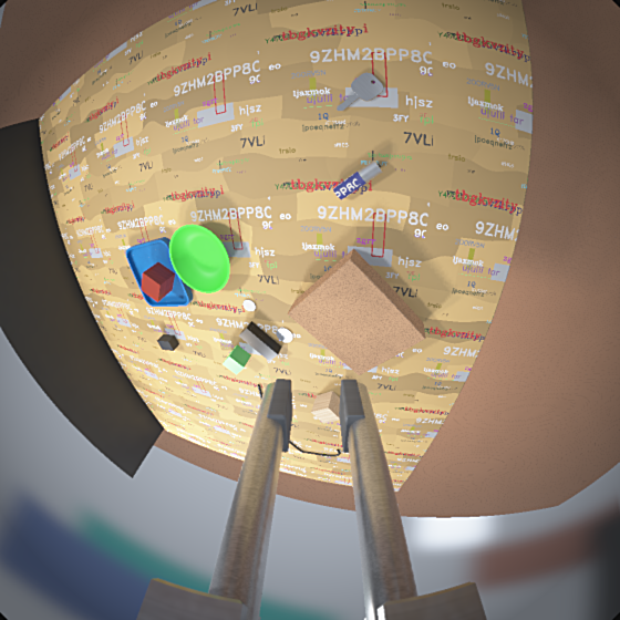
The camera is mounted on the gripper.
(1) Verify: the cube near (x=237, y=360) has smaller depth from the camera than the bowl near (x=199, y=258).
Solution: no
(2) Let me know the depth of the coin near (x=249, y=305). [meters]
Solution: about 0.363 m
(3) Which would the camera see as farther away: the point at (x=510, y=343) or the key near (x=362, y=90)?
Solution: the point at (x=510, y=343)
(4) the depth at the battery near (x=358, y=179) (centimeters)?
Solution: about 22.7 cm
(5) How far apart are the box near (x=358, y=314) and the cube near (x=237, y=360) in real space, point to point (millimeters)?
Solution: about 212 mm
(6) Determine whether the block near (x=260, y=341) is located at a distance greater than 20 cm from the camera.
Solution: yes
